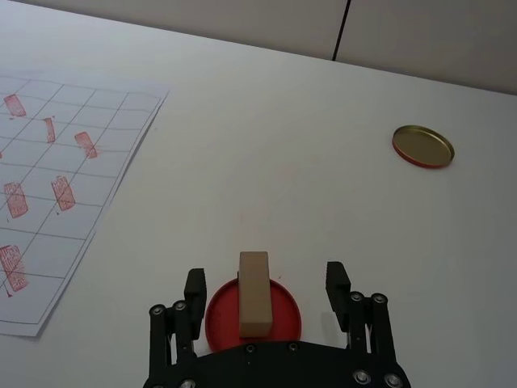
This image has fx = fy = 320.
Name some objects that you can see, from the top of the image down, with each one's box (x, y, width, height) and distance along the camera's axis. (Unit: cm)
white grid paper: [0, 71, 167, 264], 32.0 cm
gold jar lid: [393, 125, 62, 43], 33.9 cm
wooden block: [238, 251, 34, 86], 17.5 cm
red round lid: [205, 279, 96, 73], 20.4 cm

